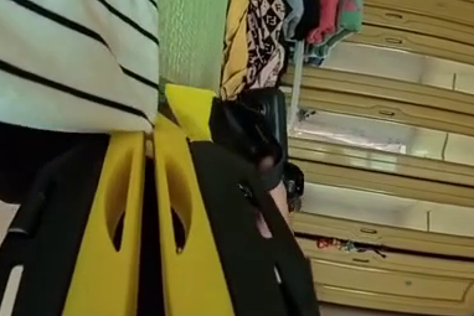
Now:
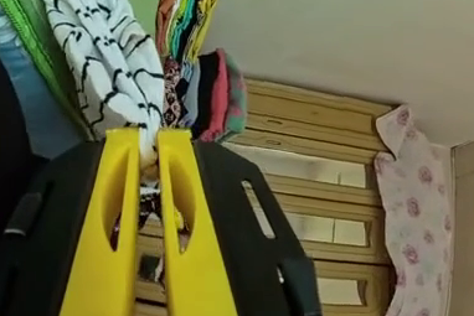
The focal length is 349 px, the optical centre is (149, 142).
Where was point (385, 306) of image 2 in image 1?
out of view
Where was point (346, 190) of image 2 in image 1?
[473, 100]
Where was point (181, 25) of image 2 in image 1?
out of view
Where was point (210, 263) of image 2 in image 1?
moved
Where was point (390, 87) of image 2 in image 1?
out of view
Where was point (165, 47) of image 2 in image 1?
out of view
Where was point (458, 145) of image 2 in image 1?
out of view
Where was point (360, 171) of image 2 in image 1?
out of view
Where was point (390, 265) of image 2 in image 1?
out of view
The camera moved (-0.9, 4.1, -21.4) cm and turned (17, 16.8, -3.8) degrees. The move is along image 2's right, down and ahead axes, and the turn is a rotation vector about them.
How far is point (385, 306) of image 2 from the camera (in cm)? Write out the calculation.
Match in image 1: out of view, so can't triangulate
Estimated depth ≈ 157.4 cm
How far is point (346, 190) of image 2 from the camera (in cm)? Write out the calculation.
Match in image 1: (473, 100)
Lens distortion: too large to triangulate
Estimated depth ≈ 183.8 cm
